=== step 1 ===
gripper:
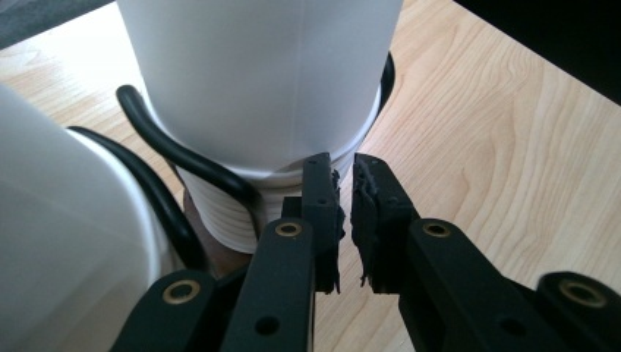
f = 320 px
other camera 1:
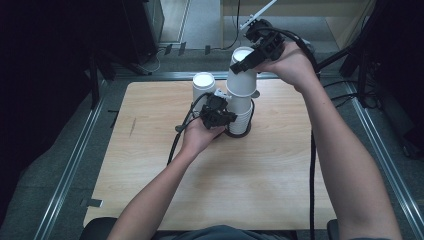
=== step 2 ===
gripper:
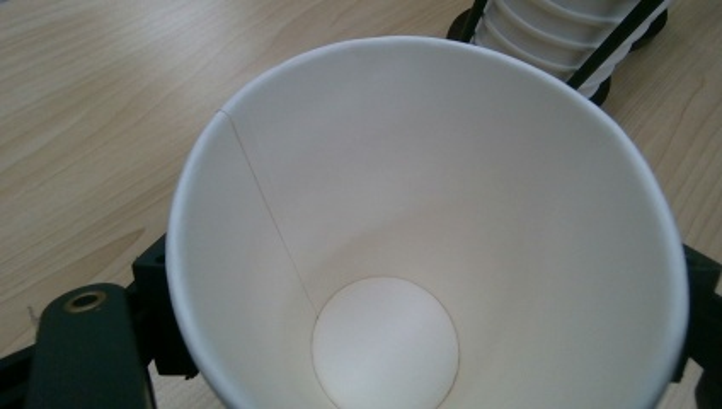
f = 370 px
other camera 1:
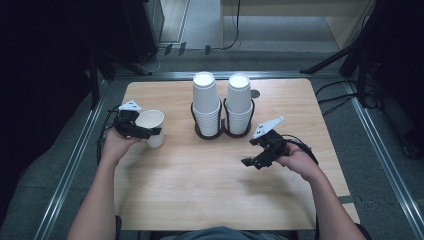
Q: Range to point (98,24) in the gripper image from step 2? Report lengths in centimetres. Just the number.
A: 23.2
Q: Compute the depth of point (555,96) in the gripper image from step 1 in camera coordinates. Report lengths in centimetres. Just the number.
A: 32.4
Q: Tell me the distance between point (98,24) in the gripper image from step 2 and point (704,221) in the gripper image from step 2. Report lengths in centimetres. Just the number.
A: 38.0
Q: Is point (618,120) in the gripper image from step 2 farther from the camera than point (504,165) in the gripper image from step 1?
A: no
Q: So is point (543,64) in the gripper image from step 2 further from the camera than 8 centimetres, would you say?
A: yes
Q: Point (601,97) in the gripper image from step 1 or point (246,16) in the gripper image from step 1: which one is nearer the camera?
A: point (246,16) in the gripper image from step 1
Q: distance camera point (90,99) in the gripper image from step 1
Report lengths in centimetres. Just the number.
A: 25.2
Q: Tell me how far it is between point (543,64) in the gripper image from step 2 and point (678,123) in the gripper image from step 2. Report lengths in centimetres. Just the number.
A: 12.5
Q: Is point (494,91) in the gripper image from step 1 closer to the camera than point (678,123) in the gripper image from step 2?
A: no
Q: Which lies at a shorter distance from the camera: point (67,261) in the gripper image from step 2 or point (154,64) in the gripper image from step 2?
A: point (67,261) in the gripper image from step 2
